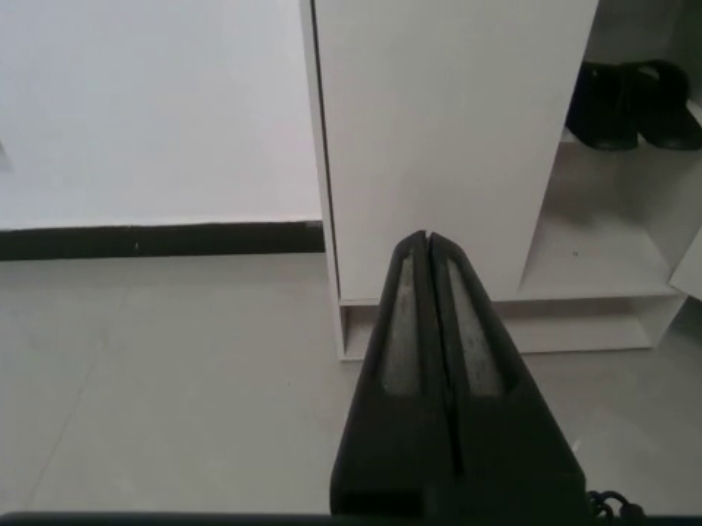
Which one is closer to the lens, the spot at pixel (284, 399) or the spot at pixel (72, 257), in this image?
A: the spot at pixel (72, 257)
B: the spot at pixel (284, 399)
B
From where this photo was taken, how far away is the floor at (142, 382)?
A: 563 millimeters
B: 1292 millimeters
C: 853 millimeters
C
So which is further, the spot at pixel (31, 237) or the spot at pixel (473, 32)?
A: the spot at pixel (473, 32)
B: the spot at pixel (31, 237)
B
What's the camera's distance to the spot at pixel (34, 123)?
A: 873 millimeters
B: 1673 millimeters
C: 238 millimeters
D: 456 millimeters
A
